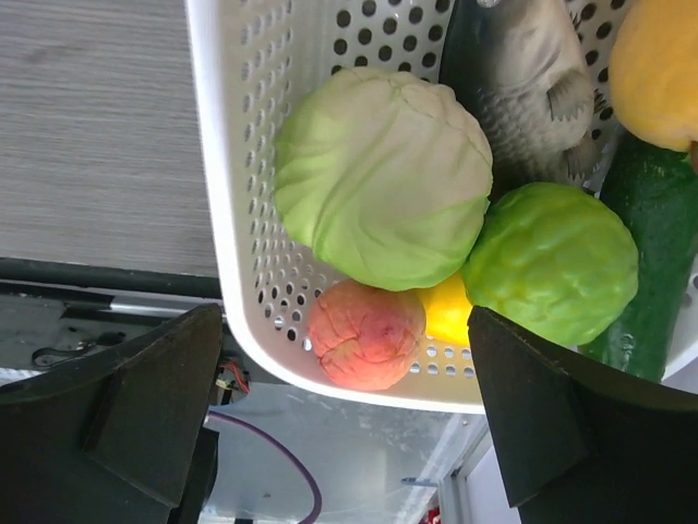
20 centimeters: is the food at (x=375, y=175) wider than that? No
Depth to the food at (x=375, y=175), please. About 15.2 centimeters from the camera.
